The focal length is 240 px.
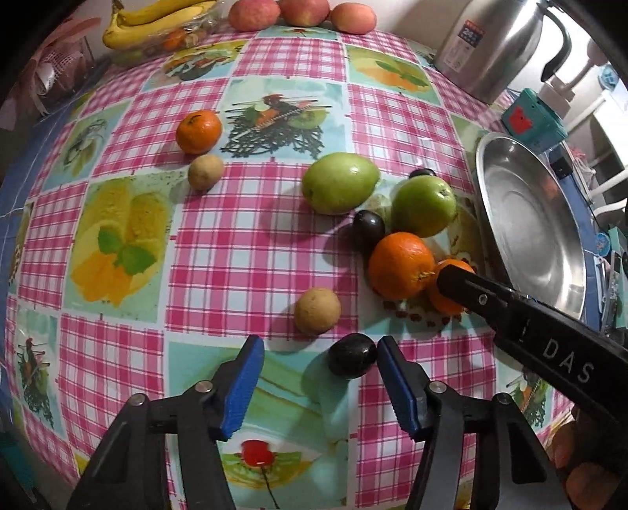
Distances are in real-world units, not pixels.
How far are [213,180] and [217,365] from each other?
118 mm

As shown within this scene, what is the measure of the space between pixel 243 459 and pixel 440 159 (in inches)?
11.24

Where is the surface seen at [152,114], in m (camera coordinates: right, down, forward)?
(-0.167, -0.164, 0.159)

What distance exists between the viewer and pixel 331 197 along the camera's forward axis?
130 mm

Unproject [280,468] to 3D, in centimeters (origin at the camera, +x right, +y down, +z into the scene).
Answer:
(-2.3, 12.0, 11.4)

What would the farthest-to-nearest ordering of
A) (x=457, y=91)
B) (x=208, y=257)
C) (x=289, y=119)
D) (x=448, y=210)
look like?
(x=457, y=91), (x=289, y=119), (x=208, y=257), (x=448, y=210)

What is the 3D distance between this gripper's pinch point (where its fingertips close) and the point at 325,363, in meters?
0.020

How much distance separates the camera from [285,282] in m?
0.146

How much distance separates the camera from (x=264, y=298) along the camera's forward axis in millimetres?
142

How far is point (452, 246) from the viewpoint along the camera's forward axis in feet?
0.553

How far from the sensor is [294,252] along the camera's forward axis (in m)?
0.151

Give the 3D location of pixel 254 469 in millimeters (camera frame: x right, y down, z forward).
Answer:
(-40, 121, 112)

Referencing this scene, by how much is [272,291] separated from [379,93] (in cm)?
22.8

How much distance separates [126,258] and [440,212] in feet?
0.686

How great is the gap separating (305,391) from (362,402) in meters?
0.036

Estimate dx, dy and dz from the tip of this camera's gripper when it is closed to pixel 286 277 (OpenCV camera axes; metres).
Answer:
(-0.019, -0.034, 0.016)

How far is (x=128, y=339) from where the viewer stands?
0.122 meters

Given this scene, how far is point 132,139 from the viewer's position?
151 millimetres

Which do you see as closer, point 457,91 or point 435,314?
point 435,314

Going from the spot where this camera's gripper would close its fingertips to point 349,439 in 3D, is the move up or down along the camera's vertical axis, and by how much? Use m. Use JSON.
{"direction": "down", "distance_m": 0.067}

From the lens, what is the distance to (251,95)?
174 mm

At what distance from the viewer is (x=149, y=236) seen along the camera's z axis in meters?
0.139

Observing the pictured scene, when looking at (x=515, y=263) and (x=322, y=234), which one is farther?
(x=515, y=263)

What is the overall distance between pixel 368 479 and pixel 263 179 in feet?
0.726

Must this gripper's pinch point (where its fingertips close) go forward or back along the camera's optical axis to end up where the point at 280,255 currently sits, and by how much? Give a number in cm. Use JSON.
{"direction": "forward", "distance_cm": 1.8}

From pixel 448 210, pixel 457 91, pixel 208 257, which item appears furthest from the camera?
pixel 457 91

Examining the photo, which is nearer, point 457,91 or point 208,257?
point 208,257
